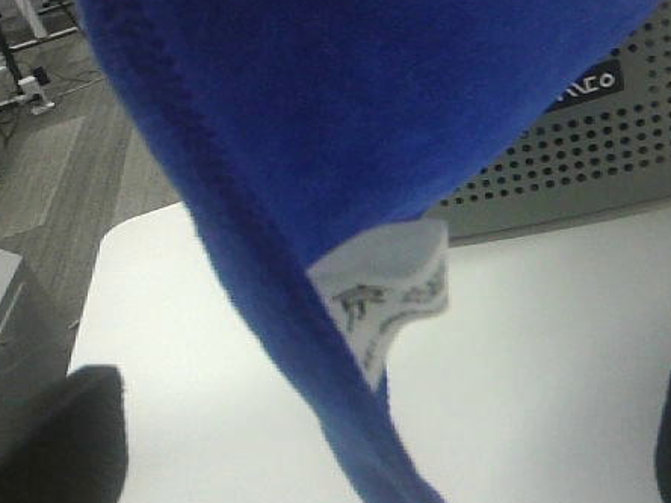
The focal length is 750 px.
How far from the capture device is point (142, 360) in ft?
1.75

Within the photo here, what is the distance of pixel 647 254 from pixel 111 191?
2069mm

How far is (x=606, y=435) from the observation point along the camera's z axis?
14.06 inches

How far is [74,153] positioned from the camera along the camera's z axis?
2.68 metres

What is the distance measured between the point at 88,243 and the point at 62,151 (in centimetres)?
77.8

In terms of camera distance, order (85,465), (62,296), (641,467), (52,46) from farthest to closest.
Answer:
(52,46) → (62,296) → (641,467) → (85,465)

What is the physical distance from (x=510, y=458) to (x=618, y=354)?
0.08 m

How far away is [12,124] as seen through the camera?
3.17m

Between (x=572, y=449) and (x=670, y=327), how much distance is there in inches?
3.64

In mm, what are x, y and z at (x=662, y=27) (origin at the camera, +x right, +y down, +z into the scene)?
(172, -118, 385)

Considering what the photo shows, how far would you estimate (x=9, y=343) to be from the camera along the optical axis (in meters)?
1.23

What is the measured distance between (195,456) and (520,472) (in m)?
0.19

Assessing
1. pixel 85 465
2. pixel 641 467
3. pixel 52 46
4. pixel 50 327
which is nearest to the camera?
pixel 85 465

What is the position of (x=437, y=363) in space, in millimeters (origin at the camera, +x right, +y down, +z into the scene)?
(59, 64, 433)

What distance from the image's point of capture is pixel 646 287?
0.42 meters

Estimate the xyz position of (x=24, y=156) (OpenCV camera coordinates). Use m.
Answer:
(-1.115, -0.346, 2.830)

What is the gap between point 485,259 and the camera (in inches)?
19.33

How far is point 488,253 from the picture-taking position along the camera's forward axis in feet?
1.62

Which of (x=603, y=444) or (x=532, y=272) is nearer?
(x=603, y=444)

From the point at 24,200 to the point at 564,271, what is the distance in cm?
232.2

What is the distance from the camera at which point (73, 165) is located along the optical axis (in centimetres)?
259.1

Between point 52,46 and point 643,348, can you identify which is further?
point 52,46

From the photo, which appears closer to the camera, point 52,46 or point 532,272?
point 532,272
